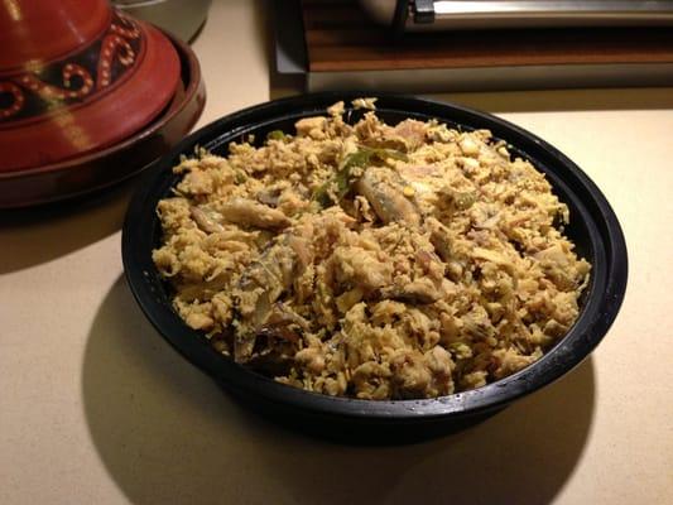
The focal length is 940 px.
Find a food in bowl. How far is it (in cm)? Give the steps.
Pixel: (373, 255)
Edge pixels: (164, 236), (589, 274)
Apparent span = √((589 - 164)² + (274 - 236)²) = 427 px
True span ≈ 20.0 cm
Depth = focal length × true span / apparent span = 940 × 20.0 / 427 = 44.0 cm
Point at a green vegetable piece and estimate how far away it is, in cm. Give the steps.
Pixel: (347, 173)
Edge pixels: (315, 200), (392, 149)
Apparent span = √((392 - 315)² + (200 - 149)²) = 92 px
True span ≈ 4.7 cm
Depth = focal length × true span / apparent span = 940 × 4.7 / 92 = 48.0 cm
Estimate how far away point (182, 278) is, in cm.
44.1
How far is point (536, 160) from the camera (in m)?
0.508
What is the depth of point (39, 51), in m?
0.488
